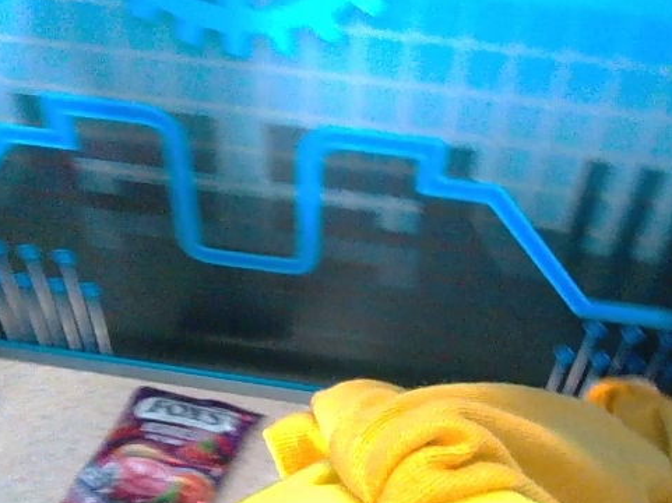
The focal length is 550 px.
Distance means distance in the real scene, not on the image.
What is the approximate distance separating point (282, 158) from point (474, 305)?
0.226 metres

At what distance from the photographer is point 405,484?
0.243ft

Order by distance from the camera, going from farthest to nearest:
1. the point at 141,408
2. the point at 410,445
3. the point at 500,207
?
the point at 141,408
the point at 500,207
the point at 410,445

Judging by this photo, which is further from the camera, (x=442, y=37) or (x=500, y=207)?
(x=500, y=207)

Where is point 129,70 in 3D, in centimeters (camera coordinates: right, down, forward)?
(-16.3, -14.3, 45.4)

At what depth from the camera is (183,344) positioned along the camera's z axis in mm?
617

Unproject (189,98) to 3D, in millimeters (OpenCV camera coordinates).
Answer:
(-118, -123, 458)

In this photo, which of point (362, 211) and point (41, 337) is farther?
point (41, 337)

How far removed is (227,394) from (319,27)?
15.04 inches

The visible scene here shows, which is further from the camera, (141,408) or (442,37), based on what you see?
(141,408)

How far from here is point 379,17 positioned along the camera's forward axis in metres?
0.398

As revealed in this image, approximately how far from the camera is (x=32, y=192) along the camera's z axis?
0.536 metres

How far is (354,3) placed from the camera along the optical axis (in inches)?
15.60

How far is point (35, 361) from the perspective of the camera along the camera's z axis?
627 mm

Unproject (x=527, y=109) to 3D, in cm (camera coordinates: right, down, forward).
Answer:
(14.6, -10.8, 41.2)

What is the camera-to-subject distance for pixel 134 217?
0.532m

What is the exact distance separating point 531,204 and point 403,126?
128 mm

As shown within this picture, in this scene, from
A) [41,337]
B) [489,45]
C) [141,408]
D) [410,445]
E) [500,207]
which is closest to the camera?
[410,445]

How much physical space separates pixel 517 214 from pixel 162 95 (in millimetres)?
310

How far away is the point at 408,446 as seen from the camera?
0.079 m

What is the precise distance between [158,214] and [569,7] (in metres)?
0.384

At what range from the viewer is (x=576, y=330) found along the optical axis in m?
0.517

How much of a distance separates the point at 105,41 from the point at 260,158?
0.146 m
